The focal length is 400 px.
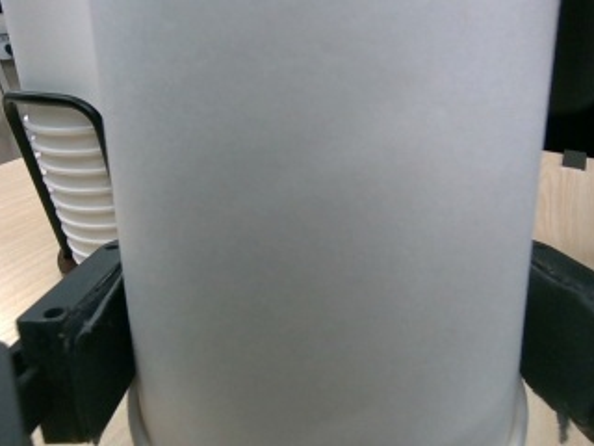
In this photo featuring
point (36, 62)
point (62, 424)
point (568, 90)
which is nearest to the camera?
point (62, 424)

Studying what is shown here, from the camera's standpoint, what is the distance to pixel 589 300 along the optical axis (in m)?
0.07

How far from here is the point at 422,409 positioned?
2.42 inches

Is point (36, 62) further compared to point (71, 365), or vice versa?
point (36, 62)

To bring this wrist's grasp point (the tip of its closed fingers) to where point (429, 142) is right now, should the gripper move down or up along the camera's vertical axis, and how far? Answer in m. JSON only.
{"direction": "up", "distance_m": 0.017}

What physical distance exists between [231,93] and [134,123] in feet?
0.05

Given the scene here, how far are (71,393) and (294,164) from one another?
0.177ft

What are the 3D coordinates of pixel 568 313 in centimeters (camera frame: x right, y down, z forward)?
(4.8, 1.6, 7.2)

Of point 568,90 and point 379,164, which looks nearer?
point 379,164

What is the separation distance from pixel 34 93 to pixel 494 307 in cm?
23.0

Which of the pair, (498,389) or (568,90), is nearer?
(498,389)

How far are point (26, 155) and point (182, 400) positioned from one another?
23.2cm

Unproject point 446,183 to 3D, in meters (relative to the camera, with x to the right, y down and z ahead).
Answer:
(0.019, -0.005, 0.052)

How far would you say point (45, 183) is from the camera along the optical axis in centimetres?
24.4

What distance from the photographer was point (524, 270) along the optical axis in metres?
0.07

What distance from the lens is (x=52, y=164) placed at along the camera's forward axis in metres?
0.23

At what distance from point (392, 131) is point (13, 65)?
1.62 metres

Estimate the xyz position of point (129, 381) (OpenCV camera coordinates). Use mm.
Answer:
(-34, 32, 79)

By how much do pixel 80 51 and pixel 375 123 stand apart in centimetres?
20.6

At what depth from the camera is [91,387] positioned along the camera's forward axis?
6.9cm

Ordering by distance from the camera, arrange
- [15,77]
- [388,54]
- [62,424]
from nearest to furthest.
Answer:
[388,54] → [62,424] → [15,77]

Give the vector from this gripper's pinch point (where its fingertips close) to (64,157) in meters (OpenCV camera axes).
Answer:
(-0.136, -0.044, 0.106)

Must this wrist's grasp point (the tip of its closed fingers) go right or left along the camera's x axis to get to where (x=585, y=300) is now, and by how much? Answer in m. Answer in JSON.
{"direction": "right", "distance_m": 0.043}

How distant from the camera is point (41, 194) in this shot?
248 mm

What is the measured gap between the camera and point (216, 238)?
0.176 feet

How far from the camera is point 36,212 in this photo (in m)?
0.35

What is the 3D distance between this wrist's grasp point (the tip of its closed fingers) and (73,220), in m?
0.19
